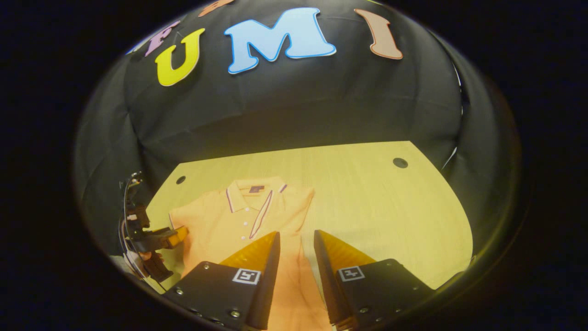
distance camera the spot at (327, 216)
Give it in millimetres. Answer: I'd say 299 mm.
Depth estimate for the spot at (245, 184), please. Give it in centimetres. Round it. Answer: 42 cm from the camera.
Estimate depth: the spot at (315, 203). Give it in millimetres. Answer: Maybe 336 mm.
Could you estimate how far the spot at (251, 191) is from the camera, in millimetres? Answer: 393 mm.
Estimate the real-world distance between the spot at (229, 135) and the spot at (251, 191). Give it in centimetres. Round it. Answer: My estimate is 30 cm.
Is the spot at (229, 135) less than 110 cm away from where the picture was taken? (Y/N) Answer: Y.
